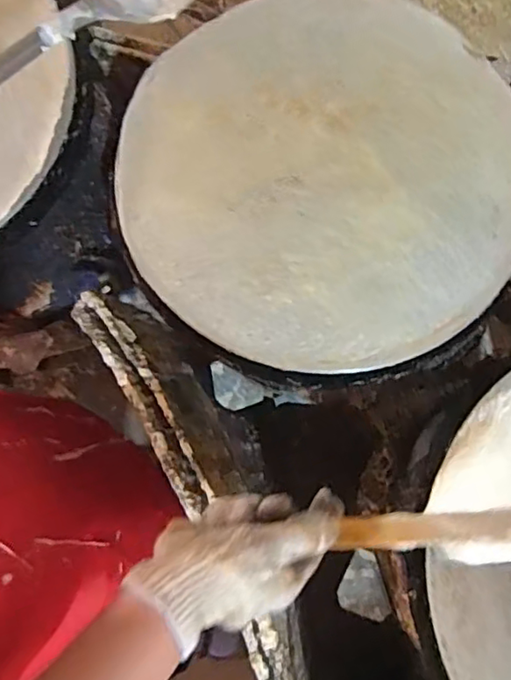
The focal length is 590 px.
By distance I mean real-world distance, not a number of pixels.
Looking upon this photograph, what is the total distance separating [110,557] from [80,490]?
86 millimetres

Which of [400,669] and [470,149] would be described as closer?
[470,149]

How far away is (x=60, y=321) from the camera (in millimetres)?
839

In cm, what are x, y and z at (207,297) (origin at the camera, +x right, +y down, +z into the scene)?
(-4.0, -4.0, 52.8)

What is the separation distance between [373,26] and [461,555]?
48.5 centimetres

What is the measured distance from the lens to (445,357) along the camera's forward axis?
53.3 cm

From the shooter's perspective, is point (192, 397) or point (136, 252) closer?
point (136, 252)

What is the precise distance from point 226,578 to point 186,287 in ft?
0.788

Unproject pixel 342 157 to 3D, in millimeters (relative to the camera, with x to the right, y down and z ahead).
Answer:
(82, -171, 534)

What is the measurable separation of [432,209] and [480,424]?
19.4cm

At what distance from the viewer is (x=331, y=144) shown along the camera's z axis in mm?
538

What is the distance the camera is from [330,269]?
0.514 meters

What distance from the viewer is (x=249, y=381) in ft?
2.642

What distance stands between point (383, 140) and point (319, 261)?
13.4cm

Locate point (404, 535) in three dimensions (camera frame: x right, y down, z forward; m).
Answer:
(0.115, 0.147, 0.456)

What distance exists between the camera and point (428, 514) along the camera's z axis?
471mm

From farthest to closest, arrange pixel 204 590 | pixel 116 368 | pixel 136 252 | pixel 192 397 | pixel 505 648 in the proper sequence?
pixel 192 397 → pixel 116 368 → pixel 136 252 → pixel 505 648 → pixel 204 590

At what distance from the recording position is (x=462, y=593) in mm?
464

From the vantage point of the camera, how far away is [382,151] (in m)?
0.530

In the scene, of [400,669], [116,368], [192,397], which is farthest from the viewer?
[400,669]

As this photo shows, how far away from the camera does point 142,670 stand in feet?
1.269

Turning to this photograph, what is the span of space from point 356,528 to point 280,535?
2.64 inches

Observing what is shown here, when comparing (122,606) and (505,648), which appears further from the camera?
(505,648)
